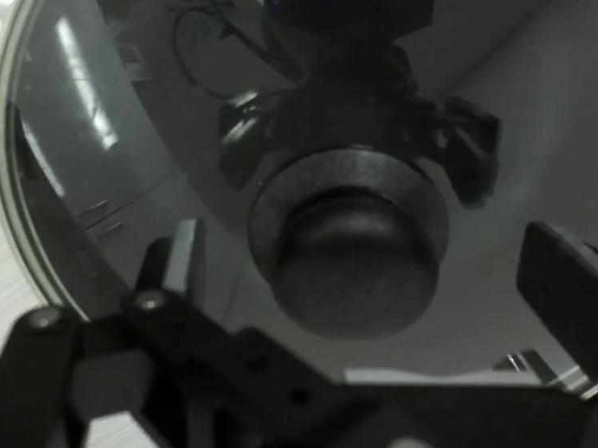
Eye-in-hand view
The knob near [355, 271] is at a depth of 162 millimeters.
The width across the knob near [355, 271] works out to 44 millimeters.
